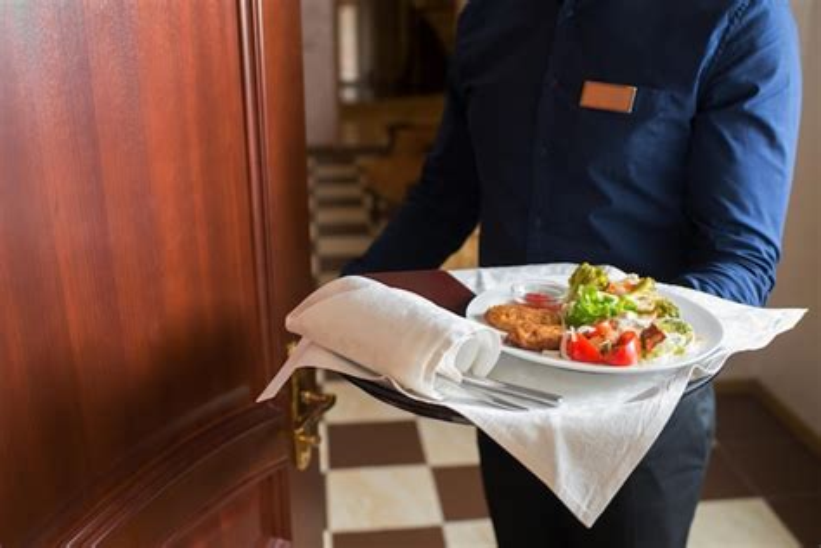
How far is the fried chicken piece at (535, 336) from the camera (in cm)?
79.1
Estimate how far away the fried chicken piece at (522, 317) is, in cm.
82.4
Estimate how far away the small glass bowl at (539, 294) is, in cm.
88.6
